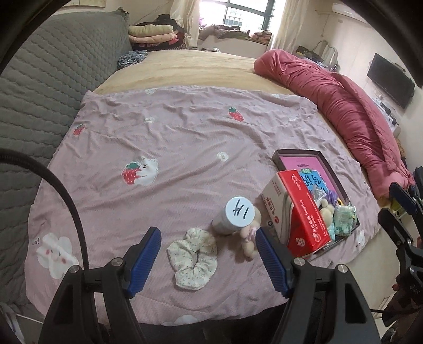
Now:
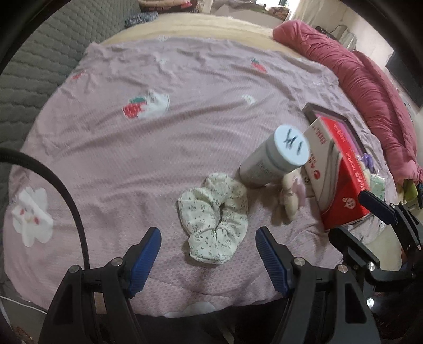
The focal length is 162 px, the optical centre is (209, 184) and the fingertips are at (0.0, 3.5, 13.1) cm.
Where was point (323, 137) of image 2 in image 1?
[279, 190]
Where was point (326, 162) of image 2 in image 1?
[282, 210]
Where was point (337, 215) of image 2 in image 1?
[292, 251]
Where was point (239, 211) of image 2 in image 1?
[210, 254]
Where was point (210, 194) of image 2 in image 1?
[188, 245]
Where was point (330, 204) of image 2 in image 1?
[287, 243]
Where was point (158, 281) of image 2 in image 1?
[157, 301]
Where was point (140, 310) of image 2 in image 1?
[145, 320]
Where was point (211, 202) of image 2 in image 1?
[189, 250]
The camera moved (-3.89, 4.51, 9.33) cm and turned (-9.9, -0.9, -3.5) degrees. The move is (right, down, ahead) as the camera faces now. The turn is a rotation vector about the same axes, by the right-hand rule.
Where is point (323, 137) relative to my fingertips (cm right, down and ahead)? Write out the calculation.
In image 1: (279, 190)
Lens distortion: too large to triangulate
Estimated depth ≈ 20.8 cm
Right of the camera ≈ 18.5 cm
Down from the camera ≈ -7.6 cm
Offset = (right, down, depth) - fingertips = (18.5, -7.6, 20.8) - (0.0, 3.5, 13.1) = (18.5, -11.1, 7.7) cm
Is that point where the fingertips would close? no
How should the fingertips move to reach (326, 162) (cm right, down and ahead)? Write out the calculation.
In image 1: (282, 210)
Lens distortion: too large to triangulate
Estimated depth ≈ 20.9 cm
Right of the camera ≈ 18.7 cm
Down from the camera ≈ -3.5 cm
Offset = (right, down, depth) - fingertips = (18.7, -3.5, 20.9) - (0.0, 3.5, 13.1) = (18.7, -7.0, 7.8) cm
Is that point where the fingertips would close? no
